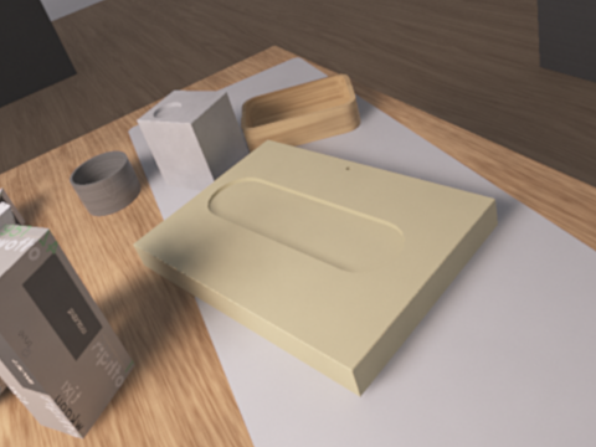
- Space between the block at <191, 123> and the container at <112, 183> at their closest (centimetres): 3
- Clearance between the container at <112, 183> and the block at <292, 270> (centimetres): 9
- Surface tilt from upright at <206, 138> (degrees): 0
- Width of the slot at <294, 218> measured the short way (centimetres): 5
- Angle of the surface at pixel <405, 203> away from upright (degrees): 90
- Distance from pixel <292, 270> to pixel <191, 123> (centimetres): 16
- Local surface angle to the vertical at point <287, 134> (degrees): 0
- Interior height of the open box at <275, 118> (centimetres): 2
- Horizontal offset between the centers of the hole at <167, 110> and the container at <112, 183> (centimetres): 8
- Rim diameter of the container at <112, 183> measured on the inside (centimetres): 5
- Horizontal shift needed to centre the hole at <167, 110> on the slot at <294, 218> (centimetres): 16
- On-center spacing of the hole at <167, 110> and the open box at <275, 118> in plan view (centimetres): 11
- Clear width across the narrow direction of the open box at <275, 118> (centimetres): 6
